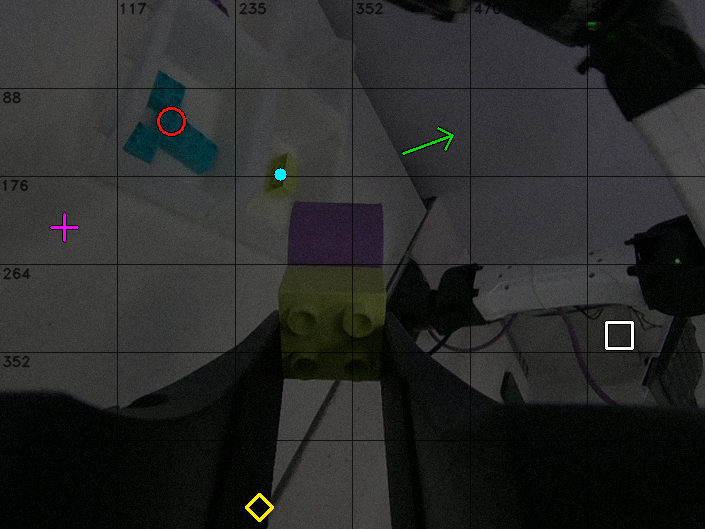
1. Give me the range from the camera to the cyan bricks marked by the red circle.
About 41.7 cm
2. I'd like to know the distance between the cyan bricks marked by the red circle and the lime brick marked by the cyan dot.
About 13.8 cm
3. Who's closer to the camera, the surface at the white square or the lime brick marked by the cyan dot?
The lime brick marked by the cyan dot
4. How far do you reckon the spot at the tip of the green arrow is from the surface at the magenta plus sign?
About 63.6 cm
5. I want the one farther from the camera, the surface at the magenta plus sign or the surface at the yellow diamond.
The surface at the magenta plus sign
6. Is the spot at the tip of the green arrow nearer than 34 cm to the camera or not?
No
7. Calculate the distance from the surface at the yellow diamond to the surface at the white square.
About 98.9 cm
